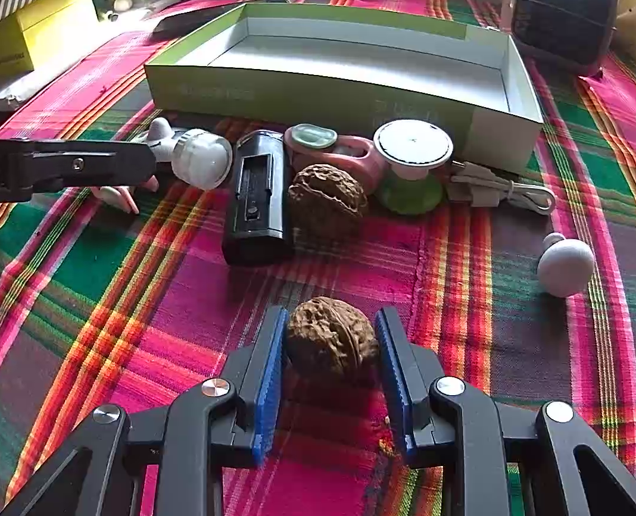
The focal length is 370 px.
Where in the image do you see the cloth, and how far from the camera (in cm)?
[629,303], 12.7 cm

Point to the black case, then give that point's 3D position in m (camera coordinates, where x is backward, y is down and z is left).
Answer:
(259, 200), at (-0.142, -0.022, 0.023)

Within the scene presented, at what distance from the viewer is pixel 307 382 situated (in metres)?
0.12

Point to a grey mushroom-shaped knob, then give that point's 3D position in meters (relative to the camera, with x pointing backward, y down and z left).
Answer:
(566, 267), at (-0.121, 0.006, -0.097)

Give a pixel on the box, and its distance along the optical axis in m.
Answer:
[307,93], 0.180 m

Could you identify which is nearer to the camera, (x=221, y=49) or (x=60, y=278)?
(x=60, y=278)

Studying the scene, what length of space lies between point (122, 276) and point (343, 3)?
417 millimetres

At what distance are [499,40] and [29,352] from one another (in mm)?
367

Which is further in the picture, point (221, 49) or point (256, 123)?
point (221, 49)

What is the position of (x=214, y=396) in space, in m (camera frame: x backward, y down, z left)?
(-0.075, 0.031, 0.023)

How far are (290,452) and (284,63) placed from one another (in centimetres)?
26.0

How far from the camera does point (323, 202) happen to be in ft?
0.45

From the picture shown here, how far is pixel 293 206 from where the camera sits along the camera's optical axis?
0.468 ft

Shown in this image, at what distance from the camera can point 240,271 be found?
0.15 meters

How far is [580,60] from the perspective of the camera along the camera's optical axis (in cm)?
24.6

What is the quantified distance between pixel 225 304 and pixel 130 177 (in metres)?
0.07

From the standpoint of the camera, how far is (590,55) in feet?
0.78

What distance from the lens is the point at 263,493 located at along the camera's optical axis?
0.10 metres

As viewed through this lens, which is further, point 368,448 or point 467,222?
point 467,222

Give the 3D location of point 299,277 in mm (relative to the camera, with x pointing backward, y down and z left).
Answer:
(-145, 8, 7)

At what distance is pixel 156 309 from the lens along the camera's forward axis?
0.14m
